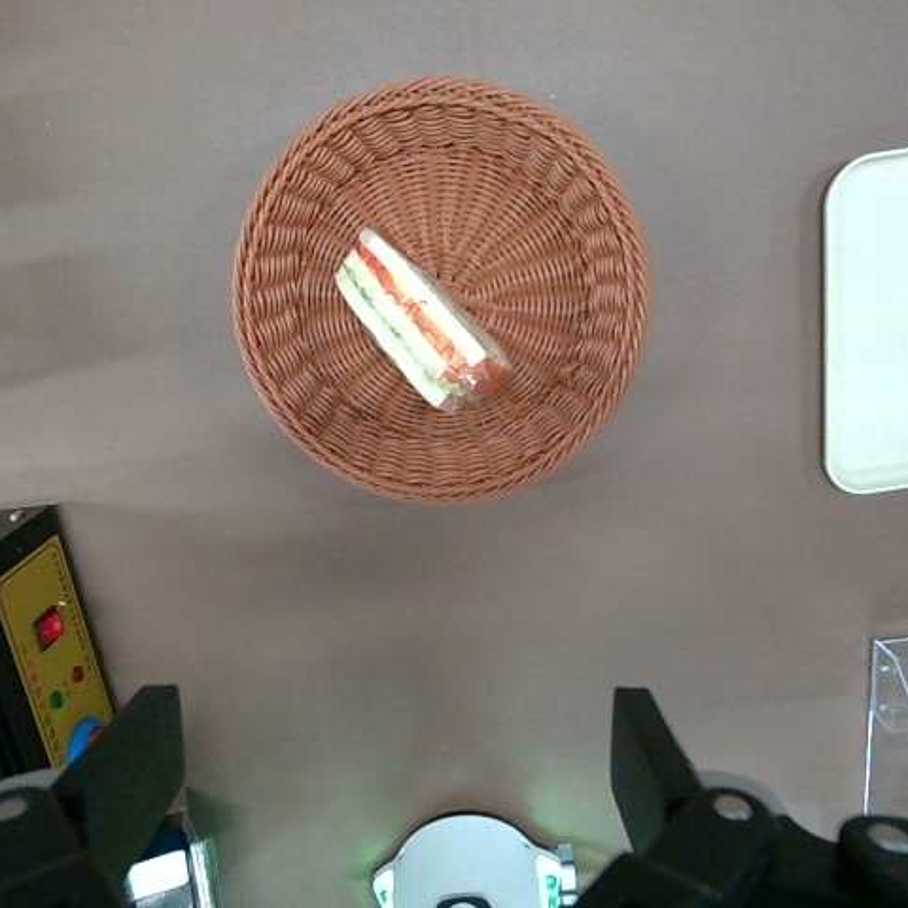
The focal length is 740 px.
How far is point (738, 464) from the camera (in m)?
0.609
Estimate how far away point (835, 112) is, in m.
0.527
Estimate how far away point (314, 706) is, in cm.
68.1
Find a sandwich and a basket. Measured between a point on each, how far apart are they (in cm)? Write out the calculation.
Sandwich: pixel (417, 322), depth ~ 47.7 cm
Basket: pixel (322, 405), depth ~ 56.6 cm
Gap in the image plane ~ 9.1 cm
Depth gap = 56.6 - 47.7 = 8.9 cm
Total distance = sqrt(gap in the image plane**2 + depth gap**2) = sqrt(9.1**2 + 8.9**2) = 12.7 cm
